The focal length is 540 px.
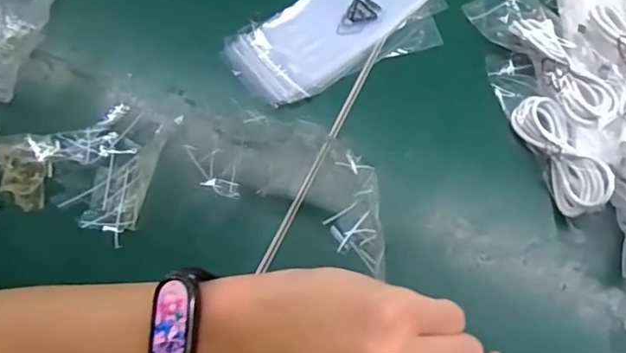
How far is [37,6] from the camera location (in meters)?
0.41

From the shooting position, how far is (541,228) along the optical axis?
35.5 cm

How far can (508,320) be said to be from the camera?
337 mm

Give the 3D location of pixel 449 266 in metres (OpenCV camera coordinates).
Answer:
(0.092, 0.060, 0.352)

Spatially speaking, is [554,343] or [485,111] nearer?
[554,343]

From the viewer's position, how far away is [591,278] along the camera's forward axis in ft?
1.12

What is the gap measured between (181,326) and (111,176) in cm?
18.0

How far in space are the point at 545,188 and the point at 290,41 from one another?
0.22m

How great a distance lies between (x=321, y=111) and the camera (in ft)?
1.32

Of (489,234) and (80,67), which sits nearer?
(489,234)

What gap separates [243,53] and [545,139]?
0.23 meters

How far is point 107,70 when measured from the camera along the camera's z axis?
0.45 meters

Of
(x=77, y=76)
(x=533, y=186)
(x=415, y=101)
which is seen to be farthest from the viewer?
(x=77, y=76)

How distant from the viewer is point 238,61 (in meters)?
0.42

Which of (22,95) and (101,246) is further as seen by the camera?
(22,95)

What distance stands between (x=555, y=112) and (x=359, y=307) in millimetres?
238

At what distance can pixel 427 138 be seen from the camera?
1.284 ft

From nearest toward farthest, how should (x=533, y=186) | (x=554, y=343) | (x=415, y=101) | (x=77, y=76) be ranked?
(x=554, y=343) → (x=533, y=186) → (x=415, y=101) → (x=77, y=76)

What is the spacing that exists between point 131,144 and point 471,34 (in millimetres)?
267

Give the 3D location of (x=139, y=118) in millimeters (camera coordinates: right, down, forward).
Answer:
(-124, -43, 418)

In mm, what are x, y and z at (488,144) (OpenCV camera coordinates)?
(129, -23, 380)

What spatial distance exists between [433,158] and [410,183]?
2.7 centimetres

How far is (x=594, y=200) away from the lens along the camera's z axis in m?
0.32
